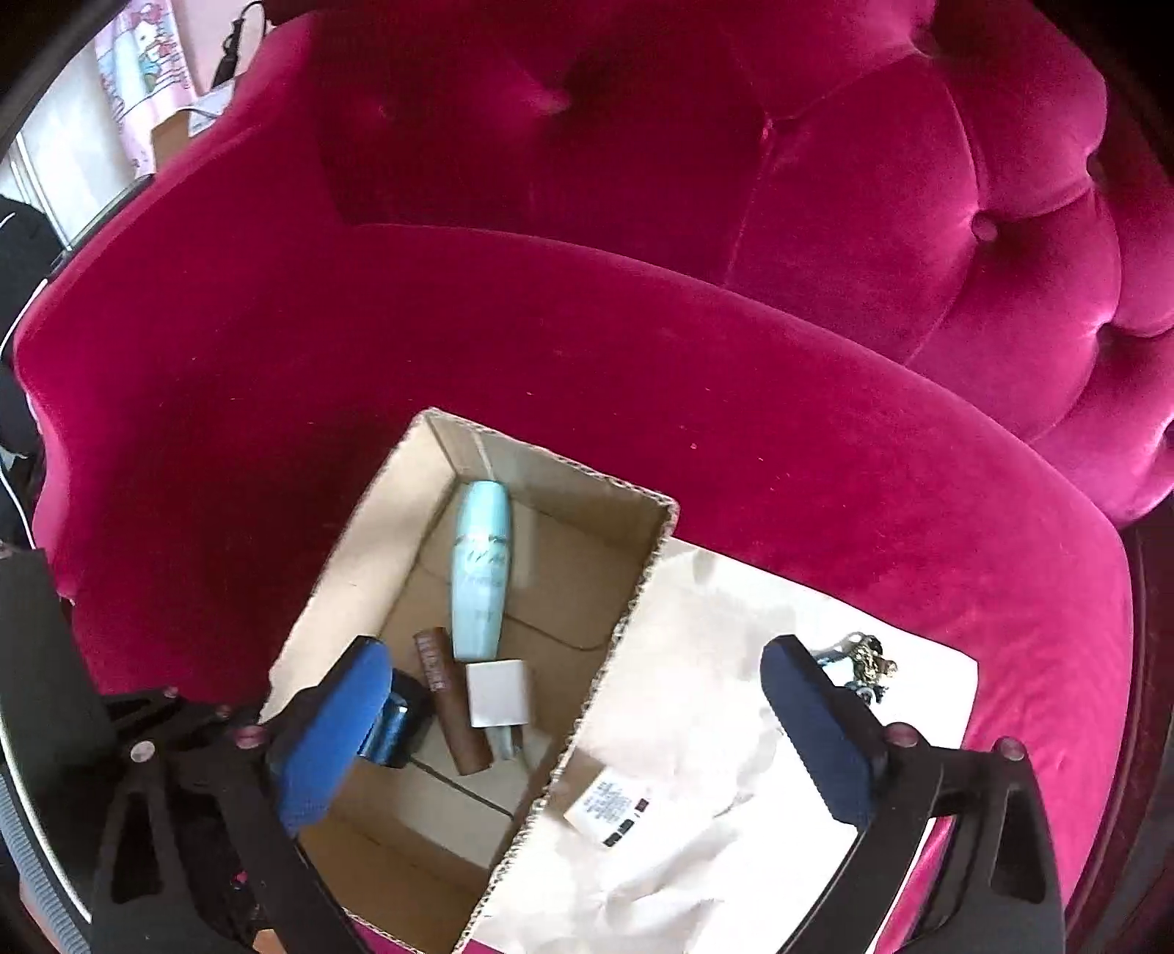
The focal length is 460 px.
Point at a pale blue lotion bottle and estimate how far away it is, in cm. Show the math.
Location: (483, 518)
Edge pixels: (452, 570), (508, 573)
Span in pixels = sqrt((508 - 452)^2 + (573 - 570)^2) = 56 px
True span: about 2.7 cm
Distance from the camera = focal length * true span / span in pixels = 460 * 2.7 / 56 = 22.2 cm
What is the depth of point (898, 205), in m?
0.21
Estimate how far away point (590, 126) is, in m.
0.26
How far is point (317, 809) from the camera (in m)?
0.06
